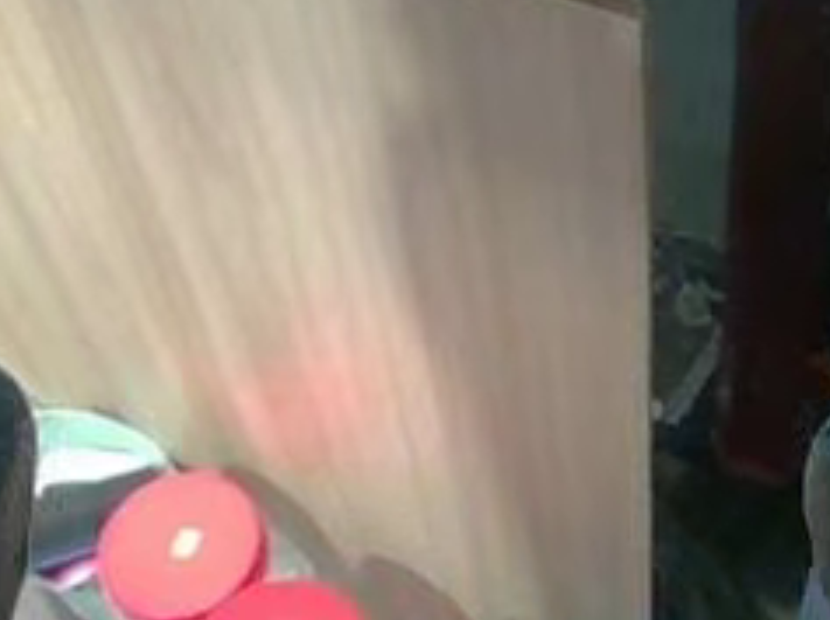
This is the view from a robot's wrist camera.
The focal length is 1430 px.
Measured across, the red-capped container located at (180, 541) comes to 10.7 cm.
